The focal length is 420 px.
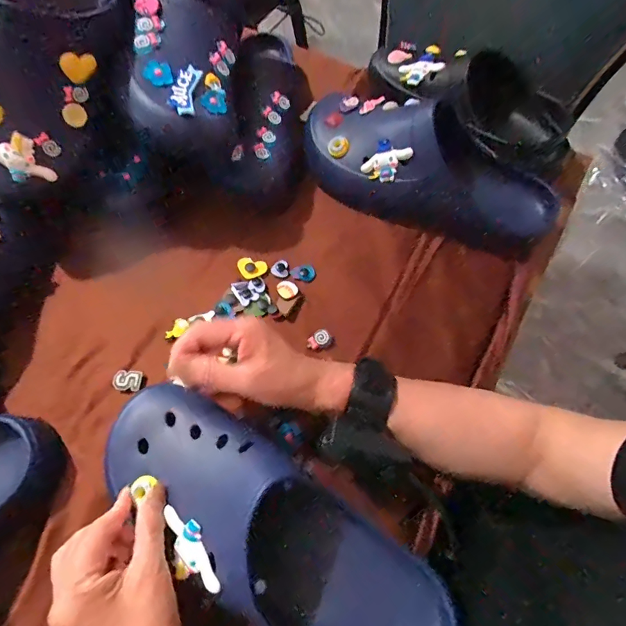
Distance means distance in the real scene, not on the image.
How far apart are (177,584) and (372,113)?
482mm

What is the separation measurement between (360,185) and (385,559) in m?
0.37

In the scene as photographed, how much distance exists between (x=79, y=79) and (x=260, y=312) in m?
0.27

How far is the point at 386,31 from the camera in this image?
0.62m

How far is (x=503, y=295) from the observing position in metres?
0.43

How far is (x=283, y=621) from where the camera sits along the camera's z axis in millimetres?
303

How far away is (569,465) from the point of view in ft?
1.02

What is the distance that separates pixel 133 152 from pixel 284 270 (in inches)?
8.00

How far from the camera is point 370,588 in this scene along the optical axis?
31.5 centimetres

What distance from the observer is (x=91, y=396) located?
409 mm

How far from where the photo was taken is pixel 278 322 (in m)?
0.44

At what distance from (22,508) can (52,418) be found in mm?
78

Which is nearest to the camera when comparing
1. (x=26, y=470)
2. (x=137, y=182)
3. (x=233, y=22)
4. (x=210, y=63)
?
(x=26, y=470)

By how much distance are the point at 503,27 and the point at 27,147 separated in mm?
504

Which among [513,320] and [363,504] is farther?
[513,320]

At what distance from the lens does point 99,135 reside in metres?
0.43

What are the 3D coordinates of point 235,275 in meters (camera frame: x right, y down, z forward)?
(-0.088, -0.043, 0.479)

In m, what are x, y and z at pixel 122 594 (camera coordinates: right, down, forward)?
(-0.123, 0.182, 0.272)

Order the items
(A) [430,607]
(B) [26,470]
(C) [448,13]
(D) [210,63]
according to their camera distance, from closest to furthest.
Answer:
(A) [430,607], (B) [26,470], (D) [210,63], (C) [448,13]

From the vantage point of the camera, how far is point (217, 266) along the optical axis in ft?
1.61

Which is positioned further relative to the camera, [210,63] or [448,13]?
[448,13]

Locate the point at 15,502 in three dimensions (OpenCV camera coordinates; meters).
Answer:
(-0.248, 0.158, 0.350)

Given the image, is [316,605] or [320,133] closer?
[316,605]
